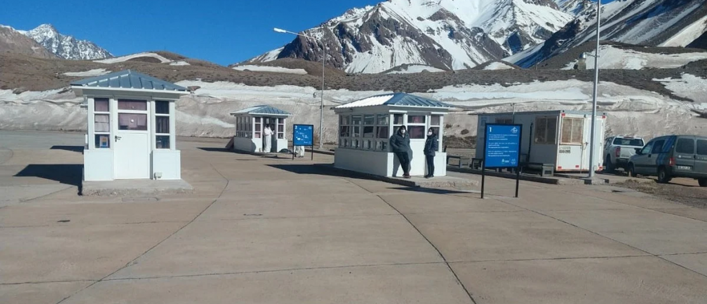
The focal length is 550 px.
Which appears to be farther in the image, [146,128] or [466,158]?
[466,158]

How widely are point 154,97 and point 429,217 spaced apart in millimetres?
7723

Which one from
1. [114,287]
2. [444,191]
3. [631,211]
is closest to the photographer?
[114,287]

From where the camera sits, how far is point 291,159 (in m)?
25.5

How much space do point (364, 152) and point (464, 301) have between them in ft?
40.4

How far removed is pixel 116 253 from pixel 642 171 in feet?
59.6

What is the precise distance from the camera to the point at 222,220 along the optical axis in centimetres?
928

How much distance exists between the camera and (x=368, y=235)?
8.06 m

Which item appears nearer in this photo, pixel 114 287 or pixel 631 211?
pixel 114 287

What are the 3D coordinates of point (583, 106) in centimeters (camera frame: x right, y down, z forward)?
(1856, -365, 4425)

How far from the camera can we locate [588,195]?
44.5 ft

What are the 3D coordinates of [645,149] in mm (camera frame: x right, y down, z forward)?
(10437, -86, 19641)

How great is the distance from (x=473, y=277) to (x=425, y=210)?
4523mm

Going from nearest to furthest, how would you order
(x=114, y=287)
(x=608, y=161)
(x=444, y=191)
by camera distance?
(x=114, y=287) < (x=444, y=191) < (x=608, y=161)

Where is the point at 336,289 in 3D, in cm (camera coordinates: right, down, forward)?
(-17, 138, 549)

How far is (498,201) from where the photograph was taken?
469 inches

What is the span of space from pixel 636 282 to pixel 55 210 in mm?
9424

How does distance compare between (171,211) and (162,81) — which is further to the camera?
(162,81)

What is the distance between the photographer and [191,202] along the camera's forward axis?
1130cm

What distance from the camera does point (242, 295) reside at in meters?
5.29

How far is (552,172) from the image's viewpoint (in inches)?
707

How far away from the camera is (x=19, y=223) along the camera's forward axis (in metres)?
8.70

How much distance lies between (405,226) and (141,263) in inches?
161
